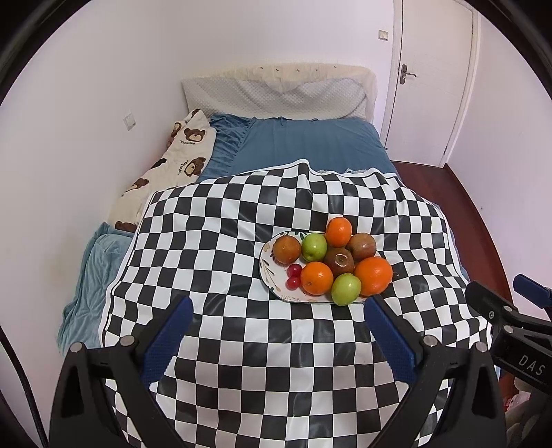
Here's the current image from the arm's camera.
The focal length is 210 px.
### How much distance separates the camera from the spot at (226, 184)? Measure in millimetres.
Roughly 461 mm from the viewpoint.

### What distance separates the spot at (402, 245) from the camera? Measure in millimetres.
Looks like 452 mm.

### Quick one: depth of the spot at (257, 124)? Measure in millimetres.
1435 mm, roughly.

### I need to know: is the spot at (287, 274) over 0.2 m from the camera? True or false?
true

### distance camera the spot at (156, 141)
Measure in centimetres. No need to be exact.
It's about 115 cm away.

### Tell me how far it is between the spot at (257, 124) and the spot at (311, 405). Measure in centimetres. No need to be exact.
Straight line: 162 cm.

